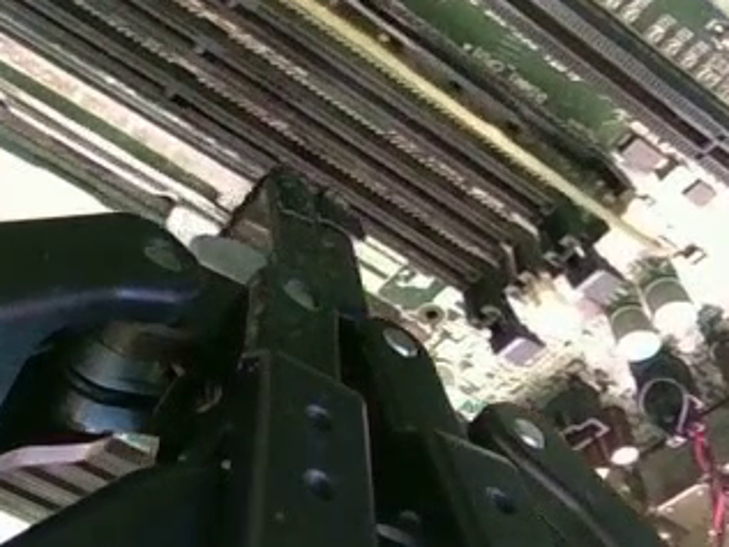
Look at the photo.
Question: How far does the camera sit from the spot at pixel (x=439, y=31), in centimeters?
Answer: Approx. 15.8 cm

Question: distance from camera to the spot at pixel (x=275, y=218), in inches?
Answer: Approx. 5.6 in

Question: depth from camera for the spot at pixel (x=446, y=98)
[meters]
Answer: Approx. 0.165 m

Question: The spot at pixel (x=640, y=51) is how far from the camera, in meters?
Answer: Approx. 0.154 m

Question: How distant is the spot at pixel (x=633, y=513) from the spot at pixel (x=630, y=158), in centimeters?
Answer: Approx. 7.7 cm

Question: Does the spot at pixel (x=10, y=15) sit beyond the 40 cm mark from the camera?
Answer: No

